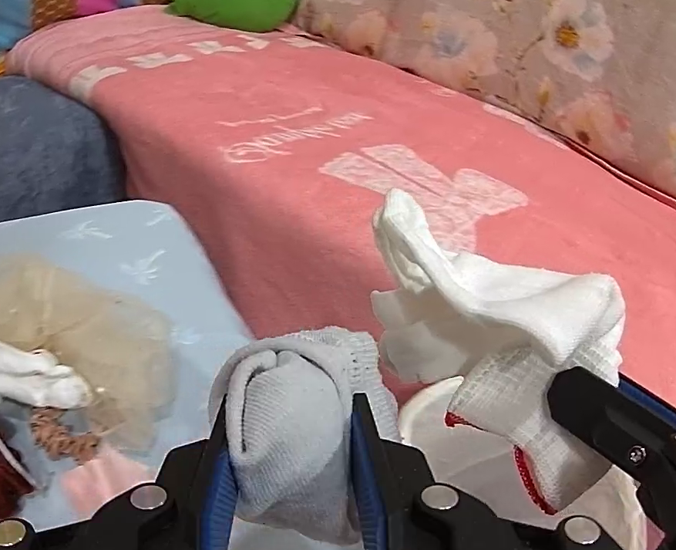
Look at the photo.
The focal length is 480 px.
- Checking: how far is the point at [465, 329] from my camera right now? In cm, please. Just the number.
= 14.9
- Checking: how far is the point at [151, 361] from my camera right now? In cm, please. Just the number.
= 31.0
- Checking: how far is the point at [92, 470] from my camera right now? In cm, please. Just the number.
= 25.7
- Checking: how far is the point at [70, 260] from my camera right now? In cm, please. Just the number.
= 41.5
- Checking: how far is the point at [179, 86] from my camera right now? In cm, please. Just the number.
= 69.1
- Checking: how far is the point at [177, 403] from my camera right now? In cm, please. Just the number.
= 33.3
